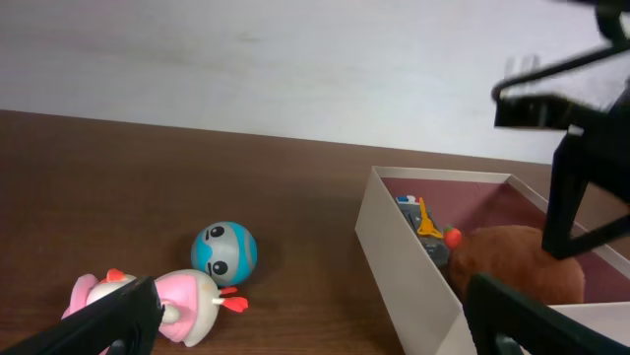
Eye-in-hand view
If the gripper swept sideways toward the car, which of its sides, right or left, would the gripper reach first, as seen from the camera?
Left.
If the robot visits the plush first and then the blue toy, which way does it travel between them, left or right?
Left.
Which edge should a side-to-side scan start from, left or right, if the car is meant to come ahead of the blue toy?
Right.
Of the duck and the car, is the duck the one that isn't nearer the camera?
No.
Which has fewer pixel columns between it and the image's left edge: the plush or the duck?
The duck.
With one ping from a sonar on the camera, would it pick up the echo off the duck after the one off the car?
No.
